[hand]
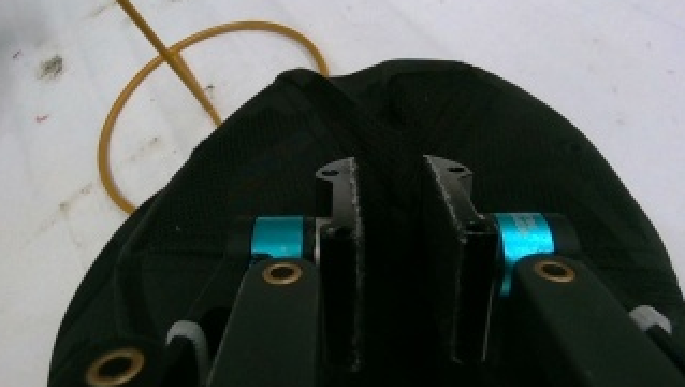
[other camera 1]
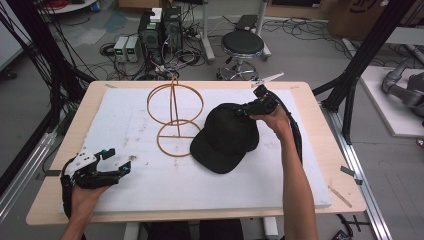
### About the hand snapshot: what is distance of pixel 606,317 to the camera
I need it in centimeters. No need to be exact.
6

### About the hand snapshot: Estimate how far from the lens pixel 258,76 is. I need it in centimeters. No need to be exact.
31

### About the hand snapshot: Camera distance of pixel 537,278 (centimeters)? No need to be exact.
7

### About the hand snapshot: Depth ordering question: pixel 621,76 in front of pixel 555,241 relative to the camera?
No.

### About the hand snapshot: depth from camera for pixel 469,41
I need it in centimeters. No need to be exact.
28

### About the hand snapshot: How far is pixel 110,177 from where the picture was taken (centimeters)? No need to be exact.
29

